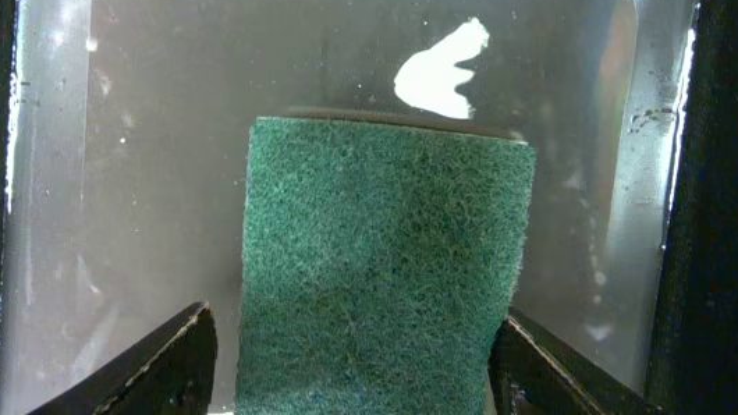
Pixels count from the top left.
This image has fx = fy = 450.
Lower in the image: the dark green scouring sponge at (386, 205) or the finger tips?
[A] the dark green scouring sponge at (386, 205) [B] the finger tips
[B] the finger tips

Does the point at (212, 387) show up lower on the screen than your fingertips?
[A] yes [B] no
[A] yes

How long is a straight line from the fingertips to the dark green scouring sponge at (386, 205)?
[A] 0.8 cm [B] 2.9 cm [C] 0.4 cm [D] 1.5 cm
[B] 2.9 cm

